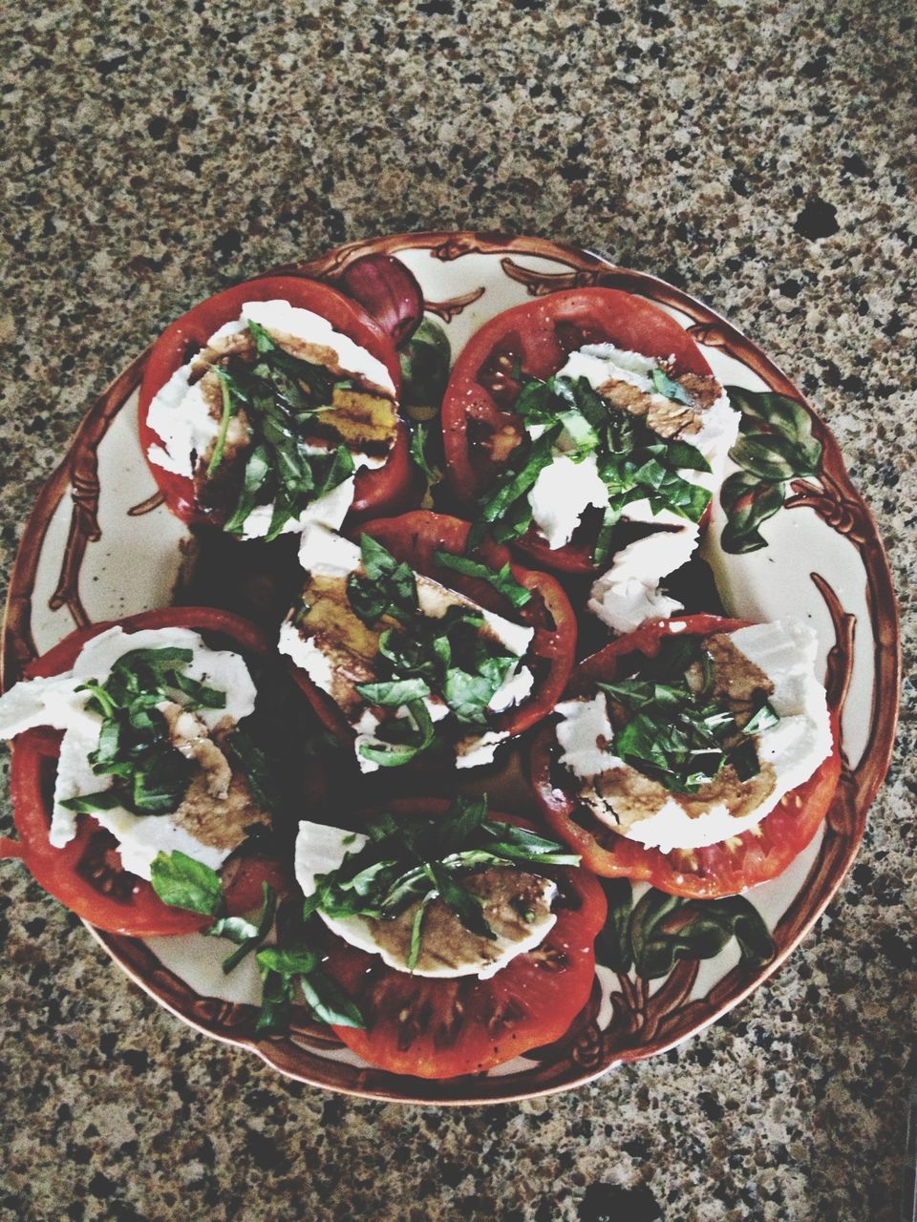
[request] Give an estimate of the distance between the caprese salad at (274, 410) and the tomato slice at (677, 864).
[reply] about 18.5 cm
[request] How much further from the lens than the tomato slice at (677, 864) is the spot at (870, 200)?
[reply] about 8.1 cm
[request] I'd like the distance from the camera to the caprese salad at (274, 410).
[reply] about 46.6 cm
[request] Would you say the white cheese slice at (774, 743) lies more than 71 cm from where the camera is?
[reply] no
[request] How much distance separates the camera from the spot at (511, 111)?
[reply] about 54.7 cm
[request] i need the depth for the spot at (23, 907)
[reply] about 51.3 cm
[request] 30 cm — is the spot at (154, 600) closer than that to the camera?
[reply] no
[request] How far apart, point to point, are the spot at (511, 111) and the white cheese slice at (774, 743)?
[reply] about 24.8 cm
